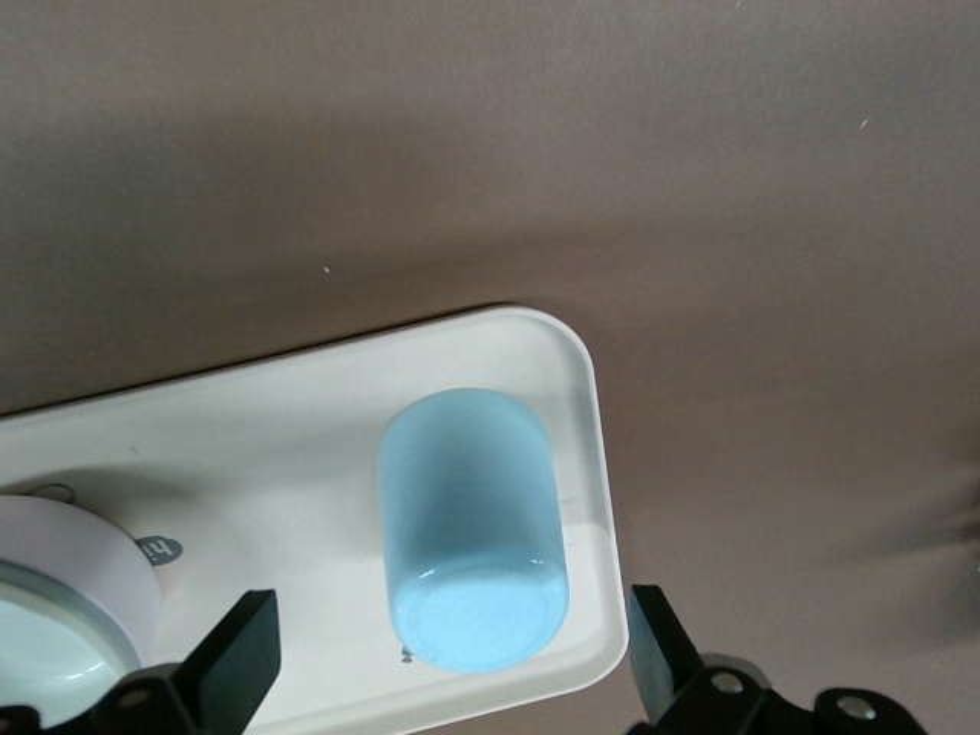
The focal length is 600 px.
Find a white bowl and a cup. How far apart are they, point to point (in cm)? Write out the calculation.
White bowl: pixel (46, 614), depth ≈ 19.2 cm
Cup: pixel (467, 529), depth ≈ 17.8 cm
Gap in the image plane ≈ 14.2 cm
Depth gap = 19.2 - 17.8 = 1.4 cm
Straight-line distance = √(gap in the image plane² + depth gap²) = √(14.2² + 1.4²) = 14.3 cm
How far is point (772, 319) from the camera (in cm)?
24.8
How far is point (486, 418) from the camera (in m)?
0.227
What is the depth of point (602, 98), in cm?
20.3
